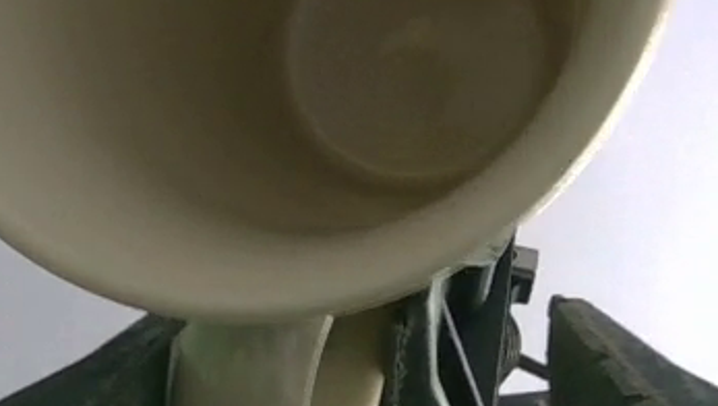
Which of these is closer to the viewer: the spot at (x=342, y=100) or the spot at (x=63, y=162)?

spot at (x=63, y=162)

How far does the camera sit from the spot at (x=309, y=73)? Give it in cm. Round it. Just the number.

17

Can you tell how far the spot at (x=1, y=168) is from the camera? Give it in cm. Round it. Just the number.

11

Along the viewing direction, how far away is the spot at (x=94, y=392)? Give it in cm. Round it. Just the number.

10

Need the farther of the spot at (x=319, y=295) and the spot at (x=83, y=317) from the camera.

spot at (x=83, y=317)

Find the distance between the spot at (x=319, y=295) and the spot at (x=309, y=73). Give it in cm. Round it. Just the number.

9

